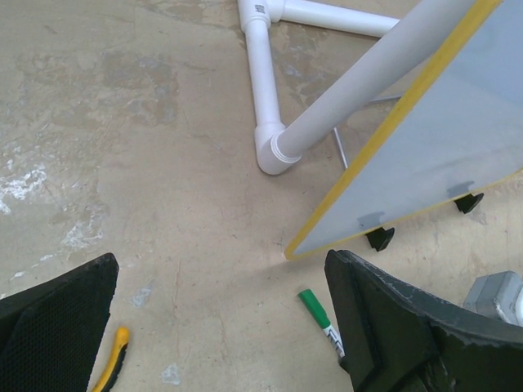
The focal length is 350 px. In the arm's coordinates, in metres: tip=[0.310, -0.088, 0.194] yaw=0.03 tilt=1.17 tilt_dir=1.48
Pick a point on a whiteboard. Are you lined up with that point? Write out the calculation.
Whiteboard: pixel (502, 106)
Going straight down, the gripper lands at: (175, 285)
Gap right in the picture ≈ 0.172 m
Gap up in the picture ≈ 0.100 m
Picture right, in the arm's axes = (cos(yaw), sin(yaw)) = (cos(0.03), sin(0.03)) = (1.000, 0.030)
Picture up, in the arm's axes = (-sin(yaw), cos(yaw)) = (-0.030, 1.000)
Move = gap right × picture right + gap up × picture up = 0.172 × (1.000, 0.030) + 0.100 × (-0.030, 1.000) = (0.169, 0.105) m
Goal = tip + move = (0.310, -0.088) + (0.169, 0.105) = (0.479, 0.017) m
Length of the move = √(0.169² + 0.105²) = 0.199 m
Lined up (within 0.02 m)? 0.199 ≥ 0.02, so no
